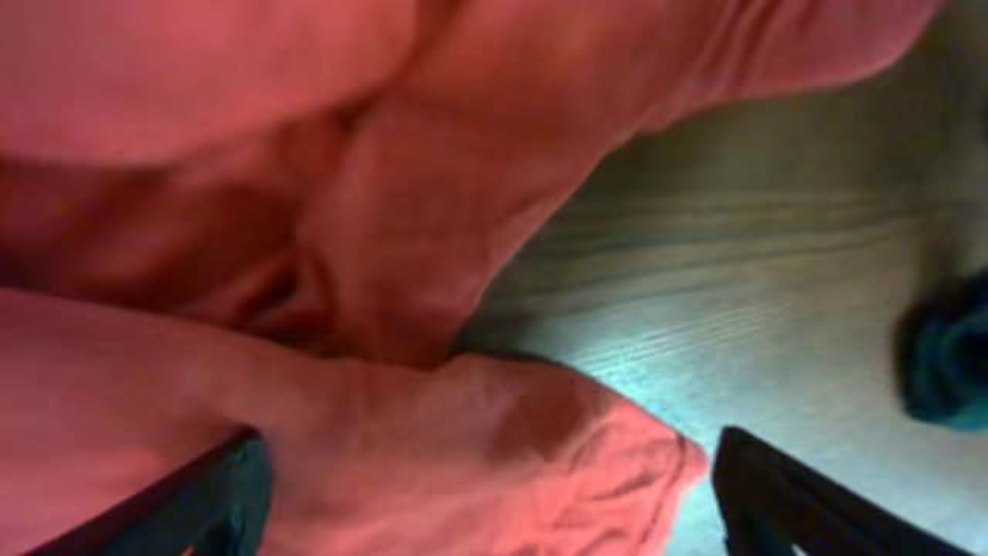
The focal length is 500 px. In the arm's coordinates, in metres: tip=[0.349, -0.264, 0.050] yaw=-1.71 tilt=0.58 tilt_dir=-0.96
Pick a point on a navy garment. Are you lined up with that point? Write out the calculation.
Navy garment: at (945, 331)
Going straight down, the gripper lands at: (426, 397)
Error right in the picture ≈ 0.296 m
Error up in the picture ≈ -0.004 m
Picture right, in the arm's axes = (cos(yaw), sin(yaw)) = (cos(-1.71), sin(-1.71)) = (-0.139, -0.990)
Picture up, in the arm's axes = (-sin(yaw), cos(yaw)) = (0.990, -0.139)
Move = error right × picture right + error up × picture up = 0.296 × (-0.139, -0.990) + (-0.004) × (0.990, -0.139) = (-0.045, -0.292) m
Target = tip + move = (0.349, -0.264) + (-0.045, -0.292) = (0.304, -0.556) m
Distance to move = √((-0.045)² + (-0.292)²) = 0.295 m
Lined up (within 0.02 m)? 0.295 ≥ 0.02, so no
